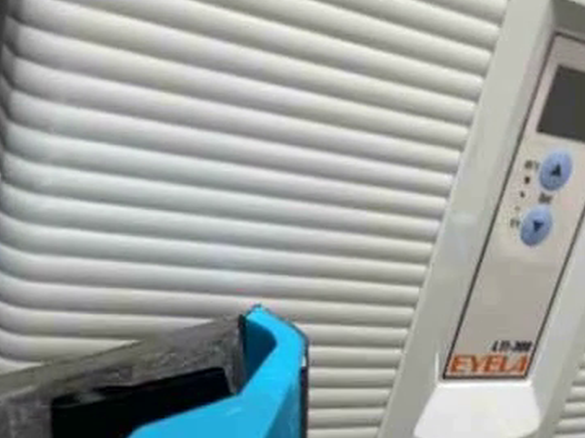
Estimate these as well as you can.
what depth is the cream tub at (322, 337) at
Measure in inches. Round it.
Not found.

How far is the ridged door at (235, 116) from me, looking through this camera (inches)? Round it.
7 in.

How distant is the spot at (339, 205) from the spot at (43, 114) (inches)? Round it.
3 in.

